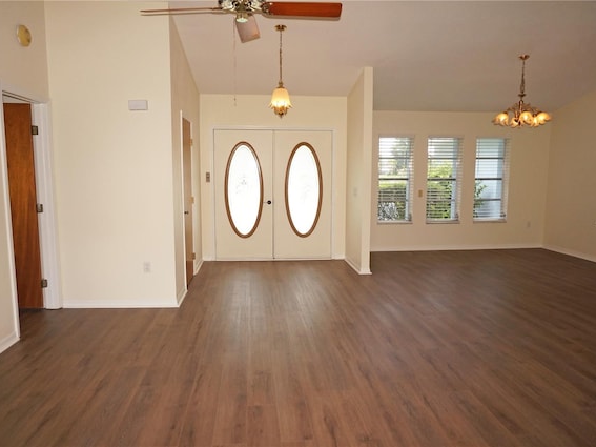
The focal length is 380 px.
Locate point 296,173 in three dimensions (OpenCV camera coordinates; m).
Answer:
(-0.02, -0.87, 6.48)

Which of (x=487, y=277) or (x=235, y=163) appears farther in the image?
(x=235, y=163)

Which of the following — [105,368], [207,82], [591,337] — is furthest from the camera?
[207,82]

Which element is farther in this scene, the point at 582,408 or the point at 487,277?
the point at 487,277

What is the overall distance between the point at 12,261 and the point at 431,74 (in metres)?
5.58

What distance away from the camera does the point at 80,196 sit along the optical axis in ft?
12.8

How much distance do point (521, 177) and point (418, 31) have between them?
4446mm

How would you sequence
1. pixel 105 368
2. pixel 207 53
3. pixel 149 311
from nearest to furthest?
pixel 105 368 < pixel 149 311 < pixel 207 53

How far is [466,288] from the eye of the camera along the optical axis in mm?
4806

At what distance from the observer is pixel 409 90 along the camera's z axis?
6.16 meters

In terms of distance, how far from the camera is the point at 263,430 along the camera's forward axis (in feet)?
6.73

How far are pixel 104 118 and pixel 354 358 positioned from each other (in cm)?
335

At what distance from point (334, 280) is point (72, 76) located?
12.7 ft

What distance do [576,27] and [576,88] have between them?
2215 mm

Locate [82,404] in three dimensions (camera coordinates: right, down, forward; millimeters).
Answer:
(-1301, 1092, 2274)

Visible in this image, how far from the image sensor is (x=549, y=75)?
574 centimetres

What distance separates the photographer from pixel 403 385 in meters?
2.51

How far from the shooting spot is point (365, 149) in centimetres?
537

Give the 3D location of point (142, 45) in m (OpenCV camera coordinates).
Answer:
(-1.58, -1.81, 3.84)

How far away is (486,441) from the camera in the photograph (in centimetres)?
197

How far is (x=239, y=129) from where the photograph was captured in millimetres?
6320

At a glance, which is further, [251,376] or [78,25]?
[78,25]

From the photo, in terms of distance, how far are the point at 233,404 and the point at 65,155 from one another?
311cm
